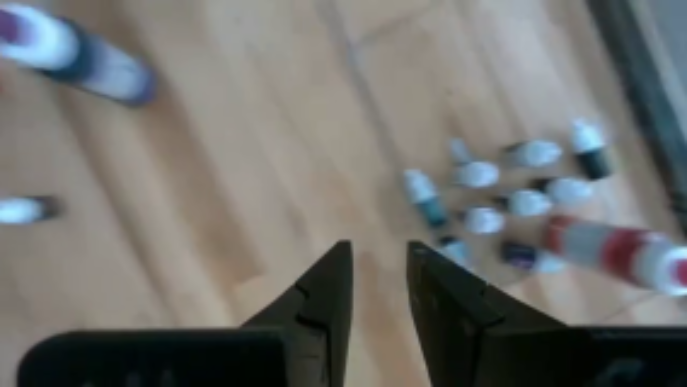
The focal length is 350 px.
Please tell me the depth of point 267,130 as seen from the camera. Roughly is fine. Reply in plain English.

Roughly 27 centimetres.

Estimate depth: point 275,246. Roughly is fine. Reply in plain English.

Depth: 27 centimetres.

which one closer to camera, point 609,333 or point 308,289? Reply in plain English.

Point 609,333 is closest.

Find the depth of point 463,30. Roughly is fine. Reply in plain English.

Somewhere near 27 centimetres.

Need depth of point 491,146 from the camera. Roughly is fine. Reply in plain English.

It's 28 centimetres away.

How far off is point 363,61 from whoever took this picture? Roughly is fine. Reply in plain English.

The depth is 27 centimetres.

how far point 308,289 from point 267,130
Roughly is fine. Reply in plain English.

It comes to 22 centimetres.

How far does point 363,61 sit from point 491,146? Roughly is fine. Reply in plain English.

About 12 centimetres, straight-line.

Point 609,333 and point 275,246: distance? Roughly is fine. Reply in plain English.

They're about 26 centimetres apart.

